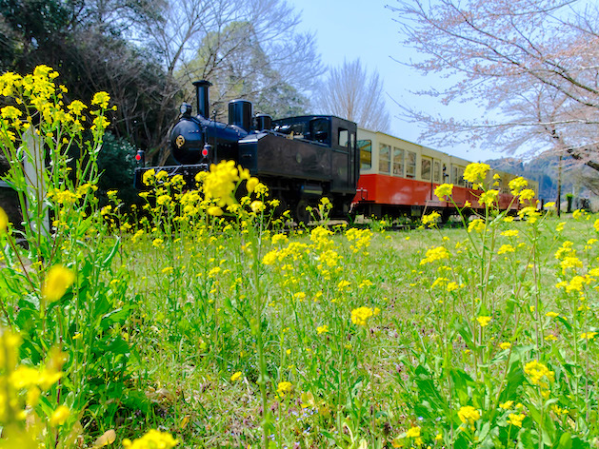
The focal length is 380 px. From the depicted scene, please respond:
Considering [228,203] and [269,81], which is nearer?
[228,203]

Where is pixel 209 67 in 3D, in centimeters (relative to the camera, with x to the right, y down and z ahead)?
(-347, -612, 1488)

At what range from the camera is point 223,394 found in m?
1.67

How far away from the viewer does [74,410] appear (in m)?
1.16

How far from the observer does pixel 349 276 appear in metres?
3.07

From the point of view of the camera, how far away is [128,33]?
12.8 m

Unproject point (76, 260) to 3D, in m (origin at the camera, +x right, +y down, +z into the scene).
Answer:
(-0.80, 0.13, 1.38)

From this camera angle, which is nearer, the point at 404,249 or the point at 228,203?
the point at 228,203

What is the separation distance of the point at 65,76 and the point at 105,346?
12.5 m

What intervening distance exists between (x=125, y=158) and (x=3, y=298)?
976cm

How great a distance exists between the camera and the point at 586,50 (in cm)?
471

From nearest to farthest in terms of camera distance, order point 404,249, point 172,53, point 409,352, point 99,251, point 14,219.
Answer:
point 99,251 < point 409,352 < point 404,249 < point 14,219 < point 172,53

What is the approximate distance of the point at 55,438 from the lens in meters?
1.17

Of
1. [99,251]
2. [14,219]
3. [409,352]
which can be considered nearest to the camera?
[99,251]

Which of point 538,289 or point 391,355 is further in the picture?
point 391,355

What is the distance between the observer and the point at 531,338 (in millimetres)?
1581

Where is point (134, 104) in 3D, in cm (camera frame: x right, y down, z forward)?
(-543, -398, 1265)

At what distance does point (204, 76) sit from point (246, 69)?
1.78m

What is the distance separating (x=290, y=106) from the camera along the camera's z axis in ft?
56.3

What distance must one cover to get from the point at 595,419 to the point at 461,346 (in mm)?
868

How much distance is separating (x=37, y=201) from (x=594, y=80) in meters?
8.06

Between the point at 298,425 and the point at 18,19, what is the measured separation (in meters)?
12.9

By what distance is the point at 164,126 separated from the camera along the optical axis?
14183mm
